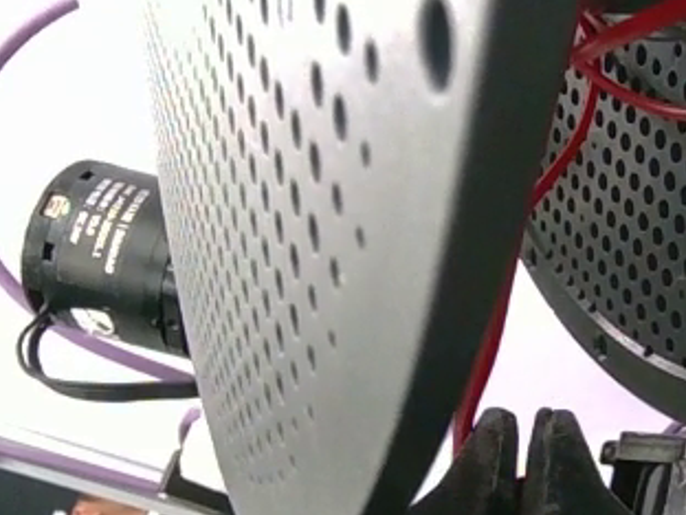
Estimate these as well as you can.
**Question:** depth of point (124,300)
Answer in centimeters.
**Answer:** It's about 31.2 cm away.

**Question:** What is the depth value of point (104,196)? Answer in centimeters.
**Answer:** Somewhere near 31.9 cm.

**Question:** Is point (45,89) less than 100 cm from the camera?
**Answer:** Yes

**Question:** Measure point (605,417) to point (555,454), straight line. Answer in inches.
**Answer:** About 27.4 in.

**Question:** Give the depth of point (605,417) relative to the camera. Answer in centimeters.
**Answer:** Close to 77.2 cm.

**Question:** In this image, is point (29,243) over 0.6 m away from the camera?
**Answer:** No

